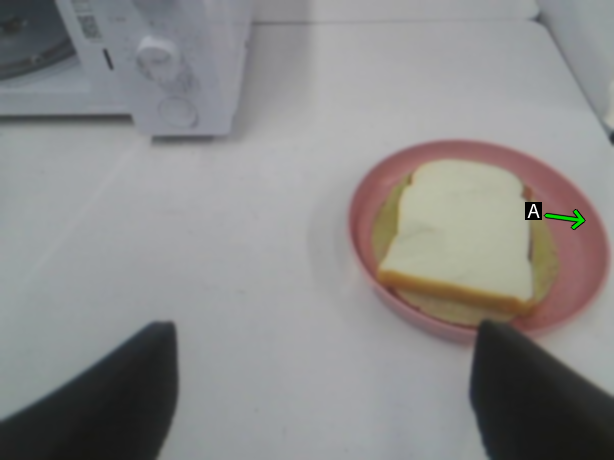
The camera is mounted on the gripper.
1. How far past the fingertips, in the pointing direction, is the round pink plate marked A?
about 12.0 inches
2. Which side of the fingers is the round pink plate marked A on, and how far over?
8.8 inches right
